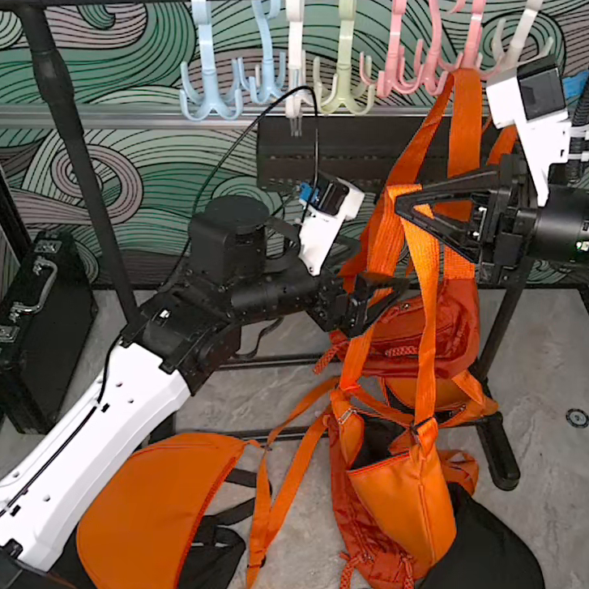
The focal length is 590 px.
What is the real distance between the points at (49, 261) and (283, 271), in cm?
56.6
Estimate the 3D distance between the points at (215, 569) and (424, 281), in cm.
57.4
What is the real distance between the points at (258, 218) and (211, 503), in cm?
56.8
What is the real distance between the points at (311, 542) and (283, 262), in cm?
49.7
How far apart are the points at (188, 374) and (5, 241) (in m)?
0.83
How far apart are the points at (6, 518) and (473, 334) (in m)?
0.54
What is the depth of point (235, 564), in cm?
86.2
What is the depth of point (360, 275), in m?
0.57
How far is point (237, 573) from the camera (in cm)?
85.9
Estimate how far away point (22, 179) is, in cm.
109.2
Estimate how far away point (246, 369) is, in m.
1.10
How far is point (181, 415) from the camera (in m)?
1.04
